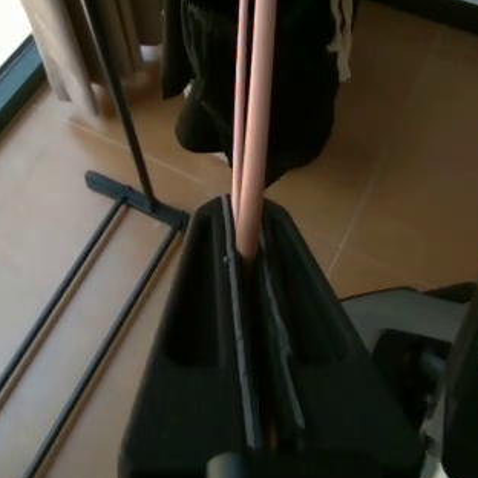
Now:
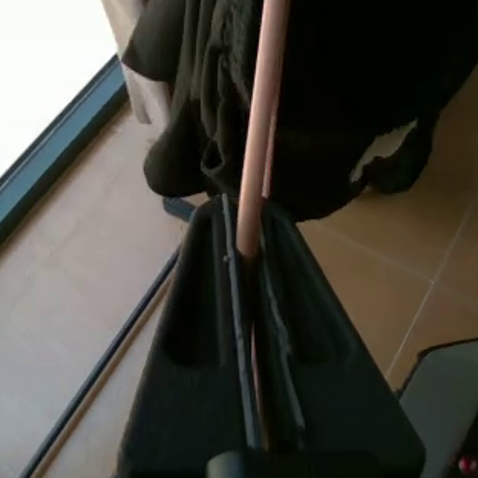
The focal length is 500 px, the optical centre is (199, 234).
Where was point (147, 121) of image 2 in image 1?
[67, 99]
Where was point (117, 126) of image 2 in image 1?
[37, 104]
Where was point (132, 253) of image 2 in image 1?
[56, 230]
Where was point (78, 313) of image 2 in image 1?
[4, 291]
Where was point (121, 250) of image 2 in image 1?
[46, 228]
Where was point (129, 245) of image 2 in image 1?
[53, 223]
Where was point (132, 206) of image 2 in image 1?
[55, 184]
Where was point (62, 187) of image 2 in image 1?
out of view
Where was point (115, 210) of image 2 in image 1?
[38, 189]
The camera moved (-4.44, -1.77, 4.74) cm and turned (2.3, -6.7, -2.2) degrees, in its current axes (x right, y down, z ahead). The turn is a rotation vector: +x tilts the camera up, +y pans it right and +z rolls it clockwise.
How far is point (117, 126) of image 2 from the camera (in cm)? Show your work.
Same point in image 1: (37, 104)
Lens distortion: small
Without the rotation = (37, 104) rotated by (-2.3, 6.7, 2.2) degrees = (105, 124)
Parallax in x = 105 - 117 = -12 px
Pixels from centre = 105 - 199 = -94 px
Depth = (focal length × move right - pixels from centre × move ahead) / parallax = (500 × (-4.44) - (-94) × 4.74) / (-12) = (-2220 - (-445.56)) / (-12) = -1774.44 / (-12) = 147.9 cm
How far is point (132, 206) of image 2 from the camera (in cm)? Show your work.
Same point in image 1: (55, 184)
Lens distortion: small
Without the rotation = (55, 184) rotated by (-2.3, 6.7, 2.2) degrees = (118, 201)
Parallax in x = 118 - 132 = -14 px
Pixels from centre = 118 - 199 = -81 px
Depth = (focal length × move right - pixels from centre × move ahead) / parallax = (500 × (-4.44) - (-81) × 4.74) / (-14) = (-2220 - (-383.94)) / (-14) = -1836.06 / (-14) = 131.1 cm
